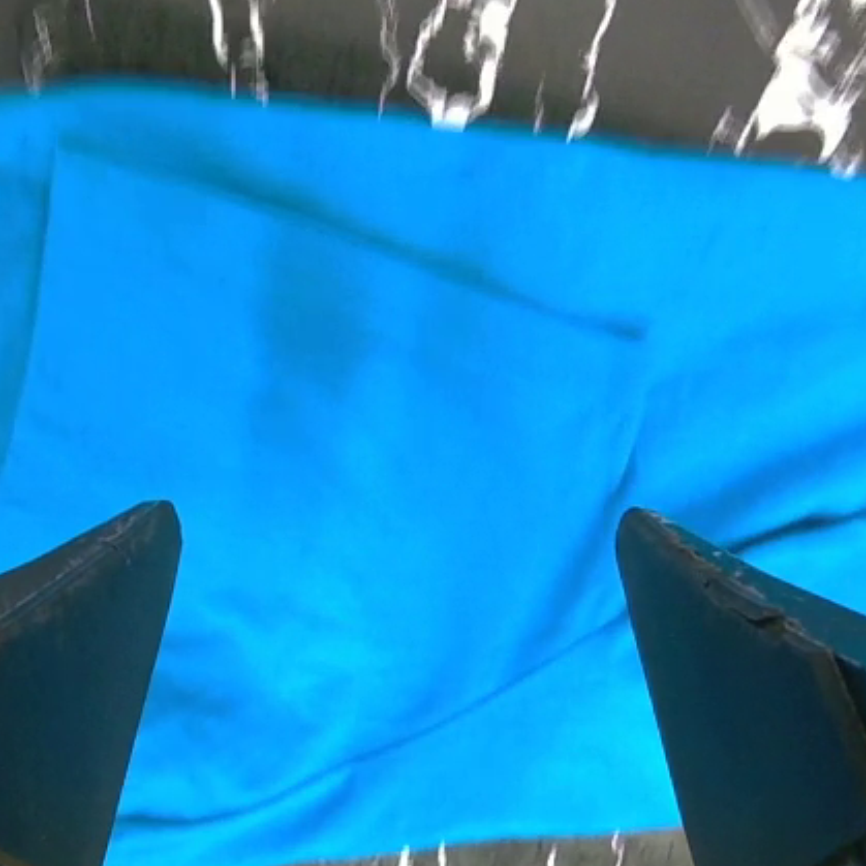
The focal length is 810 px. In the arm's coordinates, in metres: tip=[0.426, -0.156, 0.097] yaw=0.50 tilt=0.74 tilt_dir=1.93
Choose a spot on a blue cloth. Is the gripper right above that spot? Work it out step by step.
Blue cloth: at (401, 354)
Spot straight below the gripper: (366, 465)
Gap right in the picture: about 0.010 m
Gap up in the picture: about 0.030 m
Picture right, in the arm's axes = (cos(yaw), sin(yaw)) = (cos(0.50), sin(0.50)) = (0.878, 0.479)
Picture up, in the arm's axes = (-sin(yaw), cos(yaw)) = (-0.479, 0.878)
Move = gap right * picture right + gap up * picture up = 0.010 * (0.878, 0.479) + 0.030 * (-0.479, 0.878) = (-0.006, 0.031) m
New position = tip + move = (0.426, -0.156) + (-0.006, 0.031) = (0.420, -0.125) m
Distance to move = sqrt((-0.006)^2 + 0.031^2) = 0.032 m
Lined up (within 0.02 m)? 0.032 >= 0.02, so no
